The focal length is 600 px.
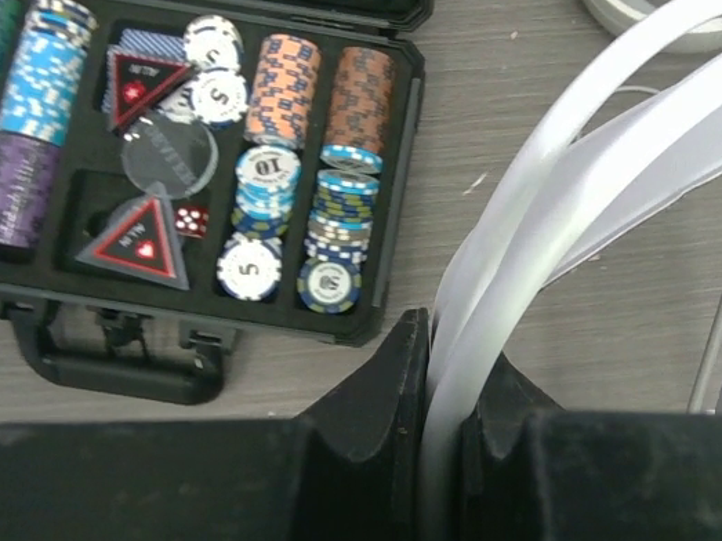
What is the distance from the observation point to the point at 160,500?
0.110 feet

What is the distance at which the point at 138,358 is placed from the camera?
0.433 m

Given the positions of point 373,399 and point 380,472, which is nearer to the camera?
point 380,472

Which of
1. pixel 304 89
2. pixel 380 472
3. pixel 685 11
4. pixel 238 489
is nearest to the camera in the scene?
pixel 238 489

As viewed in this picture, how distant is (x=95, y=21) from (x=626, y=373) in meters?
0.441

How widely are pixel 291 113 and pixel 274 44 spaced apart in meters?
0.047

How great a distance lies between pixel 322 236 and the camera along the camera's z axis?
0.380m

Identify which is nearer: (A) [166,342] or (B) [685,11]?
(B) [685,11]

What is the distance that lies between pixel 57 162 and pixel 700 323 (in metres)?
0.457

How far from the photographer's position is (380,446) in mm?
70

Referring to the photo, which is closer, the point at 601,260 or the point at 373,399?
the point at 373,399

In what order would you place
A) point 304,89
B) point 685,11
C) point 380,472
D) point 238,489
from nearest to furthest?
point 238,489, point 380,472, point 685,11, point 304,89

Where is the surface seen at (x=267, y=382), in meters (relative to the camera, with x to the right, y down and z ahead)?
(-0.064, 0.080, 0.439)

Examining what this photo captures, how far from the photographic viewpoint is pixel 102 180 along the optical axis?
1.365 feet

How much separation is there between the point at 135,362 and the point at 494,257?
38.3cm

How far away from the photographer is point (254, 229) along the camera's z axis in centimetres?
40.0

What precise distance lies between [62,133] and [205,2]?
0.417 ft

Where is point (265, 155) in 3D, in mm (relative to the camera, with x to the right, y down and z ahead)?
(-61, -76, 405)

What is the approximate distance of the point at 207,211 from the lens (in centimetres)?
40.2

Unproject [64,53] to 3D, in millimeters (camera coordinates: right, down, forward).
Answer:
(-190, -141, 414)

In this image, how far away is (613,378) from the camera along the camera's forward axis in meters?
0.412

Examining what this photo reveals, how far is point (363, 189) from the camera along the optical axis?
1.256 feet

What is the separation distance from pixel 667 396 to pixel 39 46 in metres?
0.486
